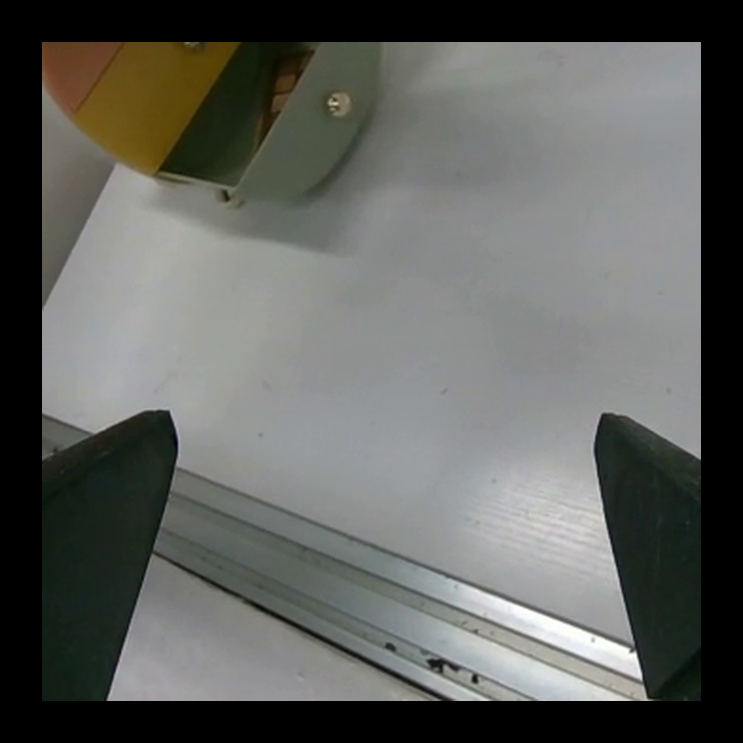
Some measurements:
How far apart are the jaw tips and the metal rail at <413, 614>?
About 13.3 in straight-line.
